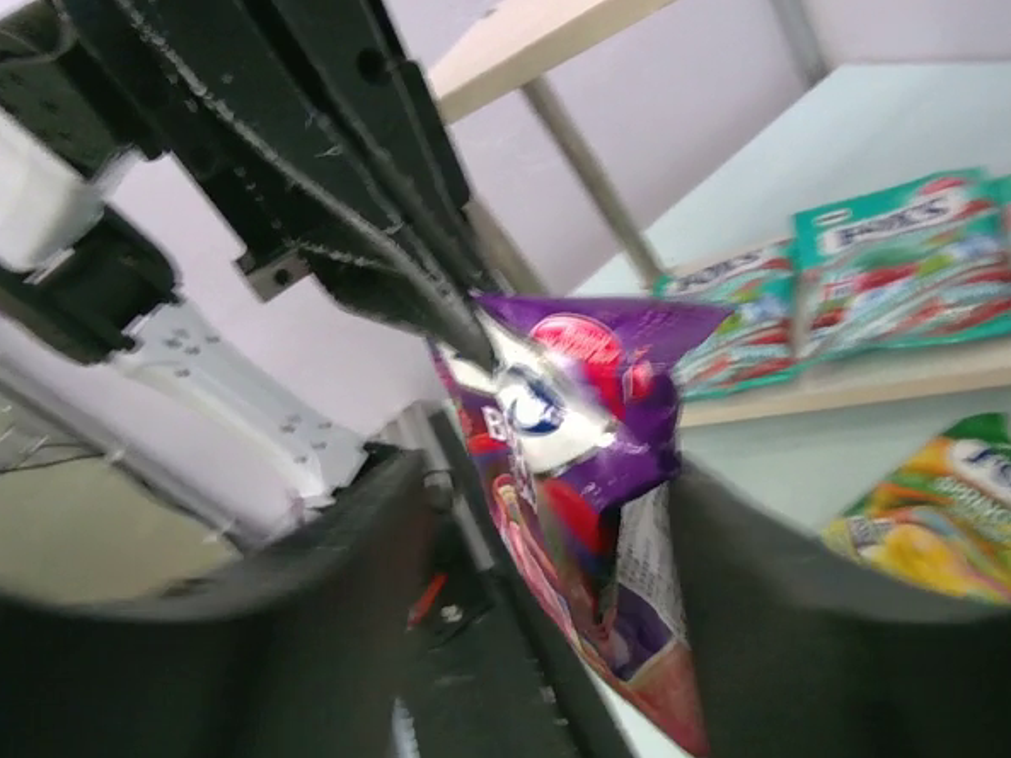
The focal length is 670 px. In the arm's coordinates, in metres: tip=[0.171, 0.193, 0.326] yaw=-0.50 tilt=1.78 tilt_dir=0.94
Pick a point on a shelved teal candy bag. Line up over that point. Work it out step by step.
Shelved teal candy bag: at (906, 266)
Where the gripper would land: (546, 457)
Error right in the picture ≈ 0.144 m
Error up in the picture ≈ 0.286 m
Picture right, in the arm's axes = (cos(yaw), sin(yaw)) = (cos(-0.50), sin(-0.50)) = (0.878, -0.479)
Picture up, in the arm's axes = (-sin(yaw), cos(yaw)) = (0.479, 0.878)
Move = error right × picture right + error up × picture up = 0.144 × (0.878, -0.479) + 0.286 × (0.479, 0.878) = (0.263, 0.182) m
New position = tip + move = (0.171, 0.193) + (0.263, 0.182) = (0.434, 0.375) m
Distance to move = √(0.263² + 0.182²) = 0.320 m
Lined up to begin with (within 0.02 m)? 0.320 ≥ 0.02, so no
